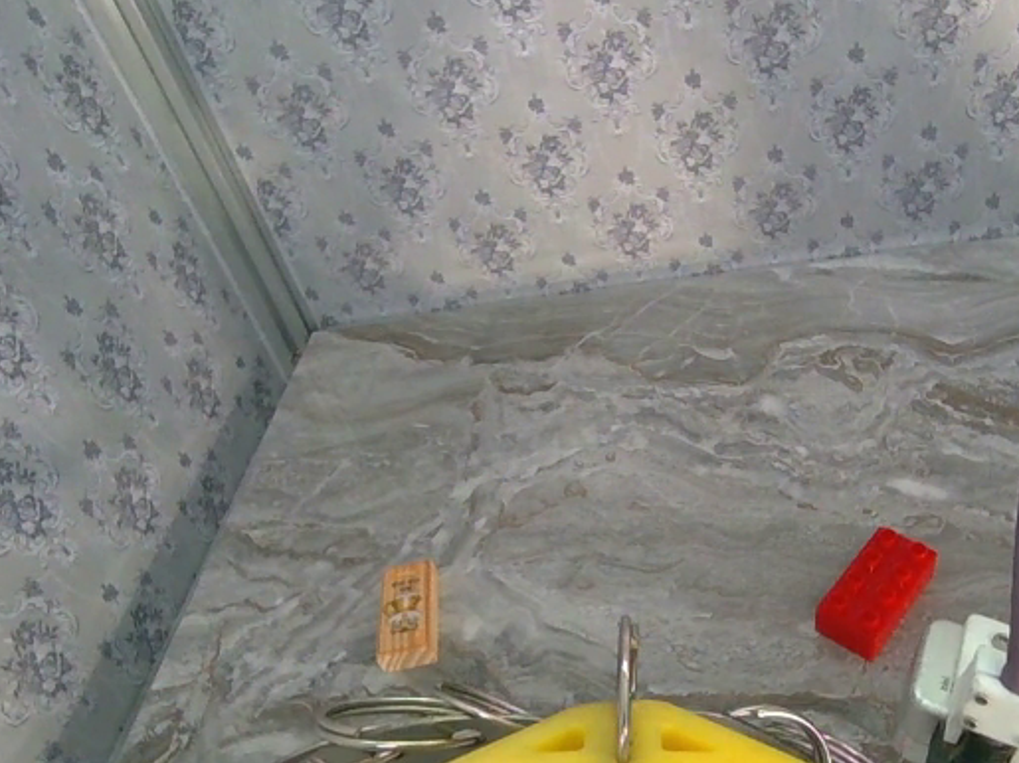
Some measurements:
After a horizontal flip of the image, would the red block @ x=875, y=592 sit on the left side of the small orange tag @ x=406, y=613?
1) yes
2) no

1

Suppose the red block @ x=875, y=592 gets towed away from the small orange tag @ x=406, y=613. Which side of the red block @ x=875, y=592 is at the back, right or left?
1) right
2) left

2

